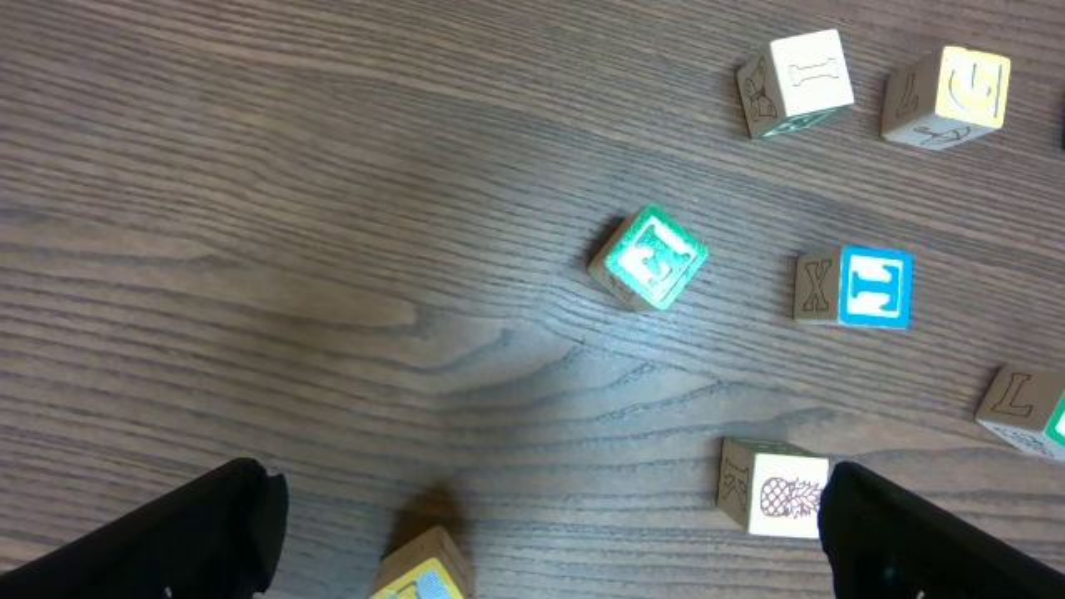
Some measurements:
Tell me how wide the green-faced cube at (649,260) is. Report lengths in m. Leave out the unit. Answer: 0.032
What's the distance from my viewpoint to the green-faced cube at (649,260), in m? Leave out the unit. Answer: 0.202
